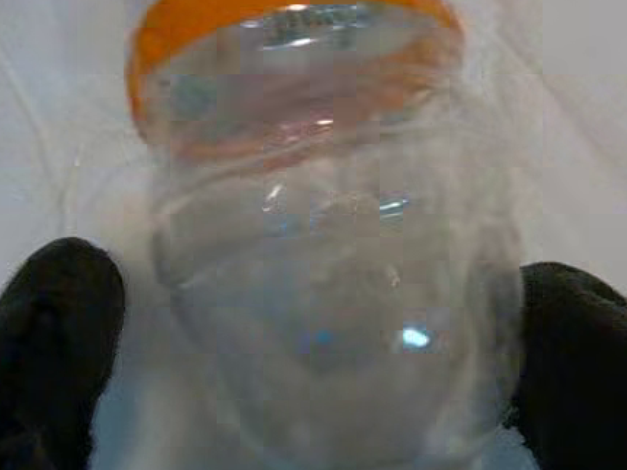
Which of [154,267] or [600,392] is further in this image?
[154,267]

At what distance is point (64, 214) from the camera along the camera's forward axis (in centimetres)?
10.5

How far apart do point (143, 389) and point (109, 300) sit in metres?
0.018

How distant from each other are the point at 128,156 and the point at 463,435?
0.244 feet

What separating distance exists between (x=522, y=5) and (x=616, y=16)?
17 mm

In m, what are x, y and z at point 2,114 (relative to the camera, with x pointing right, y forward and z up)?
(-0.061, 0.110, 0.024)

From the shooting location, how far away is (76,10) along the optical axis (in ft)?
0.372

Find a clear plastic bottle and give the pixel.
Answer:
[320,323]

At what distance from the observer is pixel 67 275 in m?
0.084

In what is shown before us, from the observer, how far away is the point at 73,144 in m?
0.108

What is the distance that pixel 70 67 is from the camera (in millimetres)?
111

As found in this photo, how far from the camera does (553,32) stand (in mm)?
115

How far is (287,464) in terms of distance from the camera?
0.084 meters

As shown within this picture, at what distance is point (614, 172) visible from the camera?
108 mm

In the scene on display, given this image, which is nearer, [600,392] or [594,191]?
[600,392]

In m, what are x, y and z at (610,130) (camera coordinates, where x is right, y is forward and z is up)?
(0.053, 0.110, 0.019)
